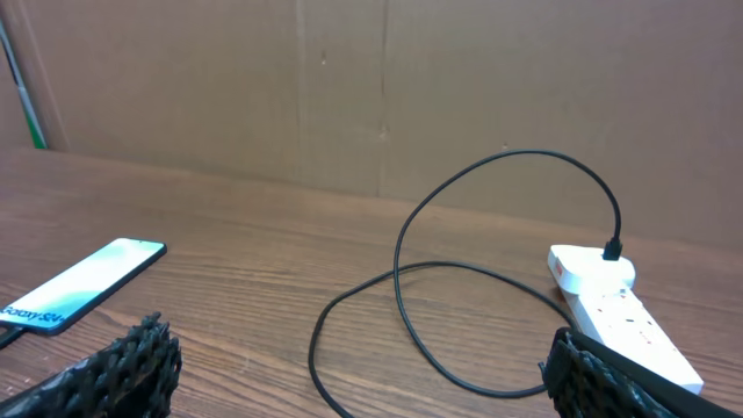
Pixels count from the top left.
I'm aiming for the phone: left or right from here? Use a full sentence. Aligning the TCP with the phone requires a shift to the left.
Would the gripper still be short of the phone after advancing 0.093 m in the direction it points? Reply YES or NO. YES.
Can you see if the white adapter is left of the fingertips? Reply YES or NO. NO.
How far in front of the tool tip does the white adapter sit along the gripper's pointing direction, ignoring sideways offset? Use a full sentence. Measured along the approach axis, the fingertips are short of the white adapter by 0.238 m.
